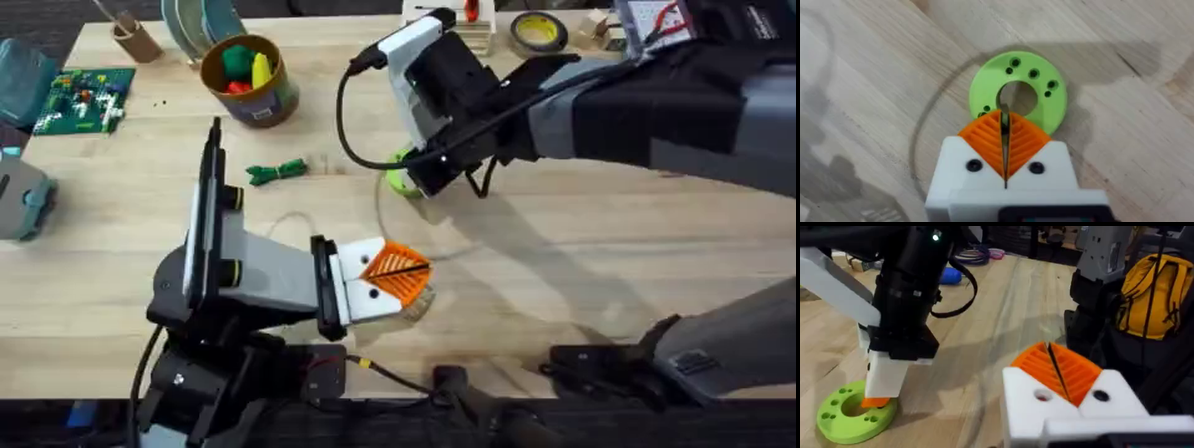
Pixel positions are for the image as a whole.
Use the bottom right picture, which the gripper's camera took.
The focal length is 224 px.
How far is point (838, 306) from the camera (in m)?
0.184
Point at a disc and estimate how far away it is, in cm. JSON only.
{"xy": [837, 417], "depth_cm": 27.1}
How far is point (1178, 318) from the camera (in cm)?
102.8
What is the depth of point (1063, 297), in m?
0.659
